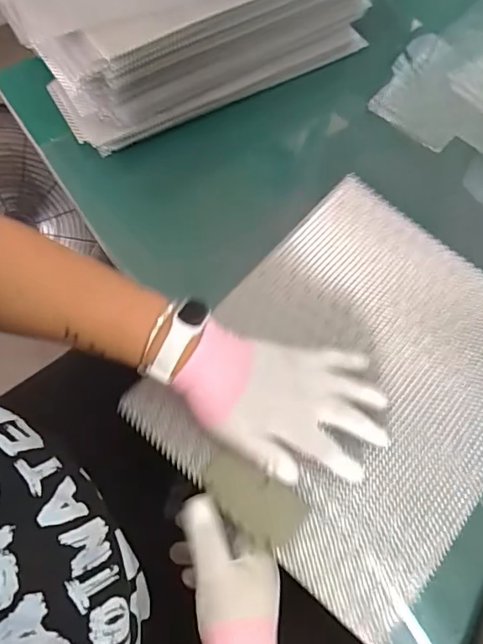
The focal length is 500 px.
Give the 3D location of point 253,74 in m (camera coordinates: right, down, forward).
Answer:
(0.013, -0.275, 0.556)

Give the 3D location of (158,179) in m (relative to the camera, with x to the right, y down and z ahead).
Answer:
(-0.106, -0.181, 0.637)

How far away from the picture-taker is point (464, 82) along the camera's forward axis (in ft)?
1.941

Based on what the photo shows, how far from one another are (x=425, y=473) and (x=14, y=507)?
0.316 meters

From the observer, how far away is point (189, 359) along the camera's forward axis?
388 mm

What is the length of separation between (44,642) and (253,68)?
543 mm

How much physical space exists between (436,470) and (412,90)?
0.413m

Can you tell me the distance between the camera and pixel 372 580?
1.247ft

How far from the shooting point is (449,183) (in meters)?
1.129

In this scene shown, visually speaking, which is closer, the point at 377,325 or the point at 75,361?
the point at 377,325

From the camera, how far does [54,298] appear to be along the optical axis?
0.366m

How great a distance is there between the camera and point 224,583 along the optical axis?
35.8 centimetres

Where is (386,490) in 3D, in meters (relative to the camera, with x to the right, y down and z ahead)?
(0.119, 0.138, 0.411)

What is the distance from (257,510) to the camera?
40.0 cm

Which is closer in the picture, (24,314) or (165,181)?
(24,314)

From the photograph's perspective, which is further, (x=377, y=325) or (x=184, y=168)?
(x=184, y=168)

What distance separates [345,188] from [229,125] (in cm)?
18.1

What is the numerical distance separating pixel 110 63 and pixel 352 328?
326 mm

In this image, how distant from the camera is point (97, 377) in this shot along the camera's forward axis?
66.7 cm

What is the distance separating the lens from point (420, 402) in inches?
17.61

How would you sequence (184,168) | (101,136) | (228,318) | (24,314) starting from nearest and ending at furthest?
1. (24,314)
2. (228,318)
3. (101,136)
4. (184,168)

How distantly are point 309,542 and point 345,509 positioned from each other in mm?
38

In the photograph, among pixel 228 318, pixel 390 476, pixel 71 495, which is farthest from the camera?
pixel 228 318
